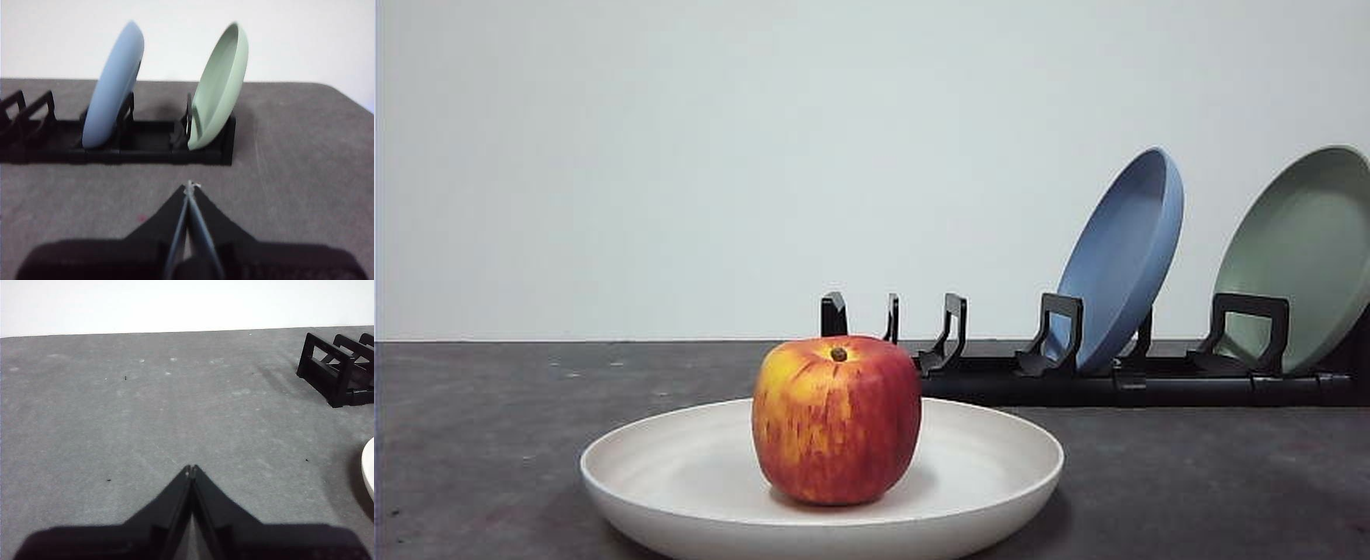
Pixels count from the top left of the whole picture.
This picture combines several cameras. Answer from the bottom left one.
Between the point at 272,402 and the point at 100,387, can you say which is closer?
the point at 272,402

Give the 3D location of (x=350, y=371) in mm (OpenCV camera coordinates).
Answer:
(223, -69, 374)

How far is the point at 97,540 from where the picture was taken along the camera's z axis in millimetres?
54

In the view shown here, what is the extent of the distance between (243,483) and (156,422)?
0.489 ft

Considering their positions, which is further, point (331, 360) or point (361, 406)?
point (331, 360)

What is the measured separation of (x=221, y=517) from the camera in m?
0.08

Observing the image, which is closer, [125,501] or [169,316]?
[125,501]

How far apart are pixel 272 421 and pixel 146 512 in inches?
12.37

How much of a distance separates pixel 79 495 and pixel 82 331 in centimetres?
55.7

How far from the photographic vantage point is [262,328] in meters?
0.77

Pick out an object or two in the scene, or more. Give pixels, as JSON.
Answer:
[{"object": "plate rack", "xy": [335, 368]}]

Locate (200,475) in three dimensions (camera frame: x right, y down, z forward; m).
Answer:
(0.004, 0.024, 0.115)

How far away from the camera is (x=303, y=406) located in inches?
16.00

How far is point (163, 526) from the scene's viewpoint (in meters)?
0.07

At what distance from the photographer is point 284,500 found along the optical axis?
26.1 cm

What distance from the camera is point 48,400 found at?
0.41 m

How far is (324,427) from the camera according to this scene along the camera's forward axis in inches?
14.28

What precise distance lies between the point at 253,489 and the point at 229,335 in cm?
52.4
